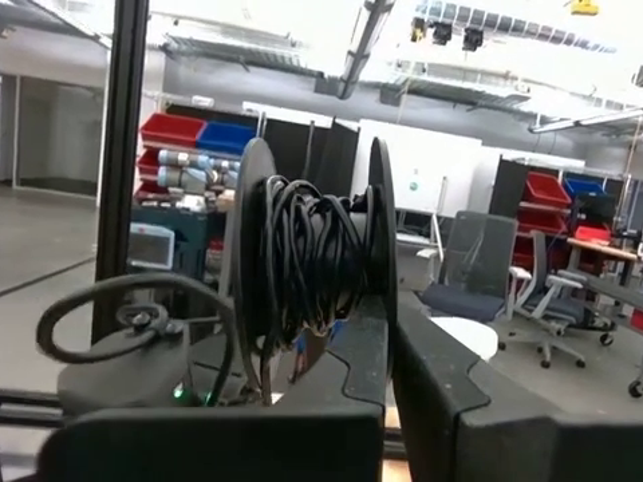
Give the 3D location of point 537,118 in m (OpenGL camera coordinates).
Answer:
(2.760, 1.562, -5.334)

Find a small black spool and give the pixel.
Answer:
(307, 248)

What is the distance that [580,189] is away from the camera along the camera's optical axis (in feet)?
14.639

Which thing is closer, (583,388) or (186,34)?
(583,388)

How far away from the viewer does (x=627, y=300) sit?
122.02 inches

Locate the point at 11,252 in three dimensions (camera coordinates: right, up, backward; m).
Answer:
(-2.738, -0.101, -3.977)

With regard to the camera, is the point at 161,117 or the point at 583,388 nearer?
the point at 583,388

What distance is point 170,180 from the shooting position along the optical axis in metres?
2.506

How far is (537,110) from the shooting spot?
5138 mm

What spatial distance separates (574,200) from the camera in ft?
13.770

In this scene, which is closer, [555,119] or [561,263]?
[561,263]

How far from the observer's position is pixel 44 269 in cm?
366.7

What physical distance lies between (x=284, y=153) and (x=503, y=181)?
225.8cm

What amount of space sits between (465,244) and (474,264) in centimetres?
17.4

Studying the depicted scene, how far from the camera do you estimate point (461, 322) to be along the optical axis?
201.5cm

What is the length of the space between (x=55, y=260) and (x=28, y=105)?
116.74 inches

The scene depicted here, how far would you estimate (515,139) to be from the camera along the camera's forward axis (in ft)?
17.709

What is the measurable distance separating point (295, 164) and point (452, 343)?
3955 millimetres
